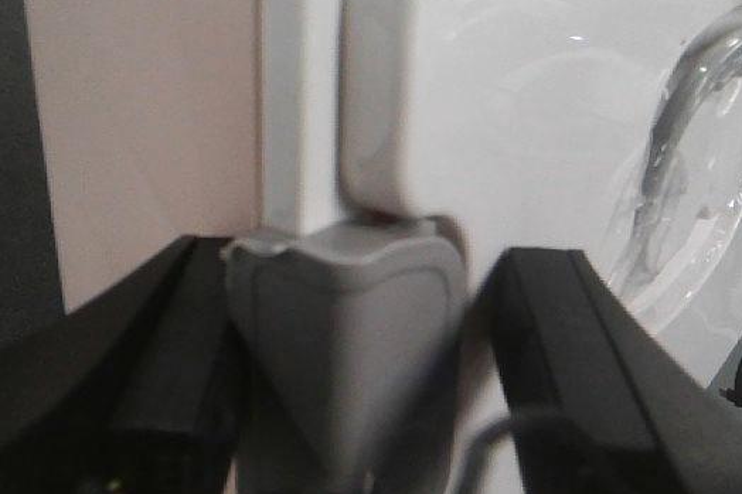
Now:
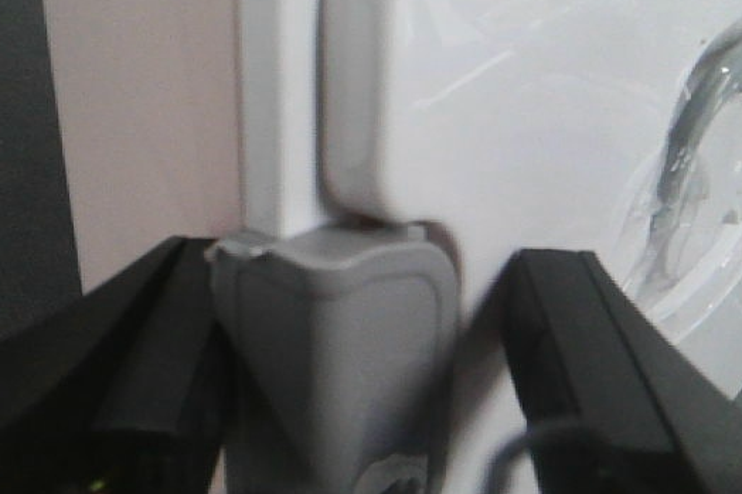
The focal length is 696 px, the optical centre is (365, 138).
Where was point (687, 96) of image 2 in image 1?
[667, 96]
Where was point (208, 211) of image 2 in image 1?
[219, 211]
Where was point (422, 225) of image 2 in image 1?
[434, 220]
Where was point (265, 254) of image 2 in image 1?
[287, 250]
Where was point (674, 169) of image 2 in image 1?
[656, 164]
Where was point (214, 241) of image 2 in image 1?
[230, 239]
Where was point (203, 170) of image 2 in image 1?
[214, 170]
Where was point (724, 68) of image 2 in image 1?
[702, 68]
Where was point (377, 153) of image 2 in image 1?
[391, 150]
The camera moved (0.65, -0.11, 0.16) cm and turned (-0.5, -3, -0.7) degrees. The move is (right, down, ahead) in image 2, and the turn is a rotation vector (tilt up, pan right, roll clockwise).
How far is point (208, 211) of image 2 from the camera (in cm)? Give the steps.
Same point in image 1: (219, 211)
Lens distortion: small
With the camera's turn undone = (219, 211) rotated by (0.5, 3, 0.7) degrees = (256, 203)
Shift in x = 256 − 208 = 48 px
Pixels from centre = 256 − 365 = -109 px
Depth = (focal length × move right − pixels from centre × move ahead) / shift = (696 × 0.65 − (-109) × 0.16) / 48 = (452.4 − (-17.44)) / 48 = 469.84 / 48 = 9.8 cm
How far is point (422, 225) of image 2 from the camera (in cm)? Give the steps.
Same point in image 1: (434, 220)
Lens distortion: small
With the camera's turn undone = (434, 220) rotated by (0.5, 3, 0.7) degrees = (470, 215)
Shift in x = 470 − 422 = 48 px
Pixels from centre = 470 − 365 = 105 px
Depth = (focal length × move right − pixels from centre × move ahead) / shift = (696 × 0.65 − 105 × 0.16) / 48 = (452.4 − 16.8) / 48 = 435.6 / 48 = 9.1 cm
